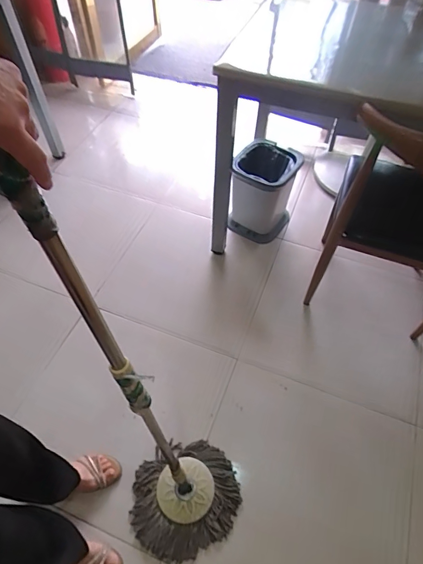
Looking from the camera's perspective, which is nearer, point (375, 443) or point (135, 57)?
point (375, 443)

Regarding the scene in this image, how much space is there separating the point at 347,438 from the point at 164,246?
1005 mm

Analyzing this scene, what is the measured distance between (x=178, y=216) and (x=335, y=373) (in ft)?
2.854

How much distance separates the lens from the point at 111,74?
6.011 feet

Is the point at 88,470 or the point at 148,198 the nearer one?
the point at 88,470

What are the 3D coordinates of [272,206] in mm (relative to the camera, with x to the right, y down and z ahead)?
(223, -275, 1317)

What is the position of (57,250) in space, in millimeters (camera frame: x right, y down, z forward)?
(-177, -37, 416)

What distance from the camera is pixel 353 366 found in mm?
1229

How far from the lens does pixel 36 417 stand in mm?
1137

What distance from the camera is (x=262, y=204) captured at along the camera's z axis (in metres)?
1.332

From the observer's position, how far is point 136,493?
1.006 metres

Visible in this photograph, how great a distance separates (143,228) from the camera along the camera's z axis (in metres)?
1.617

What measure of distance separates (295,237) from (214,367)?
2.135 feet

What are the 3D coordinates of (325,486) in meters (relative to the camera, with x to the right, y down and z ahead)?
(0.337, 0.604, 1.068)

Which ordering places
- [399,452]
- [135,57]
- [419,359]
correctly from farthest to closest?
1. [135,57]
2. [419,359]
3. [399,452]

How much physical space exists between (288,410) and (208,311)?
1.752 ft

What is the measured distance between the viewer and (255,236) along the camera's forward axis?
1.469 m

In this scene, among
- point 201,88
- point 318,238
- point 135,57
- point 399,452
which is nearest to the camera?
point 399,452

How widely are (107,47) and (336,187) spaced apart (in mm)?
1375

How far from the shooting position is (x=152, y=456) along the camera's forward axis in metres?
1.060

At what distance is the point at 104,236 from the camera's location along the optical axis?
1664 millimetres

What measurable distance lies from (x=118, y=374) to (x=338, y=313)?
97.5 centimetres

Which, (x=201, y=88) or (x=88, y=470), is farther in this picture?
(x=201, y=88)
